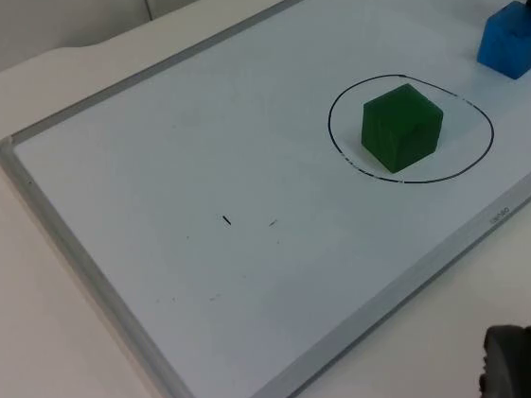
Prompt: Quick check: width of the green cube near 401,122? (Unit: inches) No need to be exact.
Response: Around 3 in.

